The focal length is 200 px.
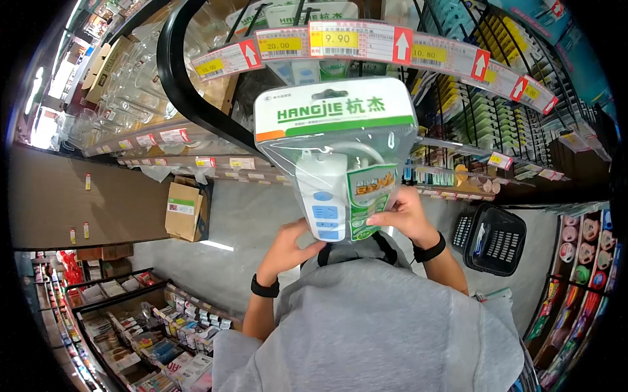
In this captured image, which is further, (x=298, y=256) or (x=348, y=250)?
(x=348, y=250)

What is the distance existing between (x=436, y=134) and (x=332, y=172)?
70.0 cm

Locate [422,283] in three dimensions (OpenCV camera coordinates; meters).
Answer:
(0.153, 0.134, 0.246)

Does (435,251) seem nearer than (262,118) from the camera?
No

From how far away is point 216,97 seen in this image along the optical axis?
0.304 m

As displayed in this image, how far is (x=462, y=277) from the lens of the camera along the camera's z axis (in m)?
0.299

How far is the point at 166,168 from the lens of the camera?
85.3 cm

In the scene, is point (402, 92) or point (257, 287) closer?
point (402, 92)

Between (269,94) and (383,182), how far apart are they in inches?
5.32

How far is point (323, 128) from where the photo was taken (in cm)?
16.2

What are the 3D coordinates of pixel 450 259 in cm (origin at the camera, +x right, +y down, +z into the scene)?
(24.2, 12.3, 29.7)

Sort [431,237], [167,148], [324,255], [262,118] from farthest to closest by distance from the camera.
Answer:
[167,148]
[324,255]
[431,237]
[262,118]

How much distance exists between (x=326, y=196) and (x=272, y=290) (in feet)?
0.795

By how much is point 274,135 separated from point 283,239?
0.670 ft

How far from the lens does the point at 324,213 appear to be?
25.2 centimetres

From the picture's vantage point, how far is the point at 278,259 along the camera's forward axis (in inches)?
12.85

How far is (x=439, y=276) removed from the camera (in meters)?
0.301

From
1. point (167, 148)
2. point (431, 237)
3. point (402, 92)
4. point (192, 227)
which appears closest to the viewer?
point (402, 92)

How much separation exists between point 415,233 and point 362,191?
0.135 m

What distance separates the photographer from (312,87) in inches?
6.48

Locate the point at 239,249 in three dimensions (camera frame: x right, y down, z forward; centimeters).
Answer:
(-60.0, 44.0, 142.5)

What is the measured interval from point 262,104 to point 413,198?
22.3 cm

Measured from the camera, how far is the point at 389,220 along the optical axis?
0.264 metres
